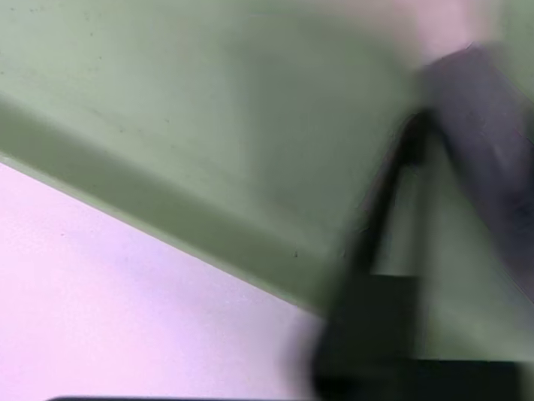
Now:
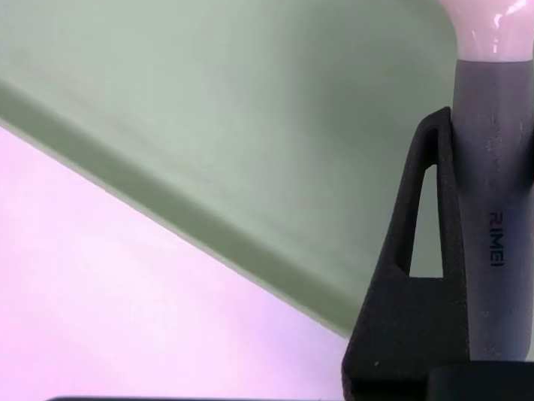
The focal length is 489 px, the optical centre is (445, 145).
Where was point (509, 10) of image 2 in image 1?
moved
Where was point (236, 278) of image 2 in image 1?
[54, 193]
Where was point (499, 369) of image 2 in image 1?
on the gripper
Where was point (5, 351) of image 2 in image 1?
out of view
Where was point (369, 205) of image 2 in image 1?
[224, 78]
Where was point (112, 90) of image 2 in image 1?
out of view
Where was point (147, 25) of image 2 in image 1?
out of view
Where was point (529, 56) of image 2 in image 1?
moved
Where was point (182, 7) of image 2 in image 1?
out of view
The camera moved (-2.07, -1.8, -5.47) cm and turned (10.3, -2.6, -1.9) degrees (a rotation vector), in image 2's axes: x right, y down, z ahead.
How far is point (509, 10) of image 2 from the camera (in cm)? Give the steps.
Same point in image 1: it moved, so can't triangulate
Depth ~ 11.9 cm
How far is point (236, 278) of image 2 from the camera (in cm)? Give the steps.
Same point in image 1: (54, 193)
Lens distortion: too large to triangulate
Depth ~ 18.6 cm
